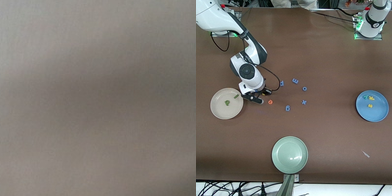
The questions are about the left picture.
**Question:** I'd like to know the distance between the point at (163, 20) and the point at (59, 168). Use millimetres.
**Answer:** It's about 70 millimetres.

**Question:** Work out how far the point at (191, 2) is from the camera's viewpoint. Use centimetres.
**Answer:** 14.8 centimetres from the camera.

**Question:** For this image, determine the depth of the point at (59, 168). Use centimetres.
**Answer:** Looks like 15.2 centimetres.

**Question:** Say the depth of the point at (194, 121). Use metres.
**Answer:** Looks like 0.154 metres.

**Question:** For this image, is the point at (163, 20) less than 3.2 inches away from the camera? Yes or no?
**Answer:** No.

